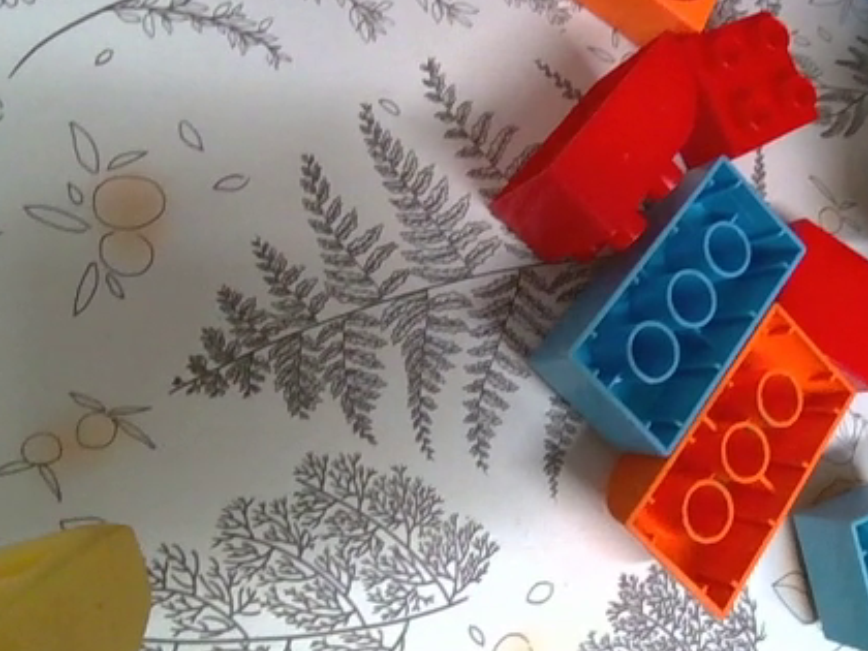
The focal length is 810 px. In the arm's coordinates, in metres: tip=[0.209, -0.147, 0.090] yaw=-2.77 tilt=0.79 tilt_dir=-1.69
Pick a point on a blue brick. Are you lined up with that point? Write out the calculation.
Blue brick: at (637, 354)
Spot straight below the gripper: (363, 511)
Offset right in the picture ≈ 0.056 m
Offset up in the picture ≈ 0.032 m
Picture right, in the arm's axes = (cos(yaw), sin(yaw)) = (cos(-2.77), sin(-2.77)) = (-0.932, -0.363)
Picture up, in the arm's axes = (-sin(yaw), cos(yaw)) = (0.363, -0.932)
Move = offset right × picture right + offset up × picture up = 0.056 × (-0.932, -0.363) + 0.032 × (0.363, -0.932) = (-0.041, -0.050) m
New position = tip + move = (0.209, -0.147) + (-0.041, -0.050) = (0.168, -0.197) m
Length of the move = √((-0.041)² + (-0.050)²) = 0.065 m
Lined up (within 0.02 m)? 0.065 ≥ 0.02, so no
